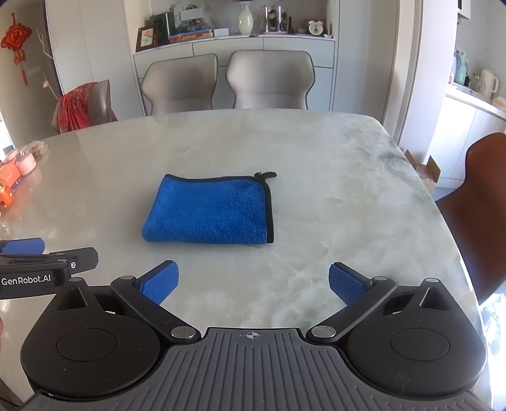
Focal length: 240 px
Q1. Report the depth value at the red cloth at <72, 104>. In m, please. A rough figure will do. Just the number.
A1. 0.95

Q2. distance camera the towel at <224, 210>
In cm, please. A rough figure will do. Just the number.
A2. 35

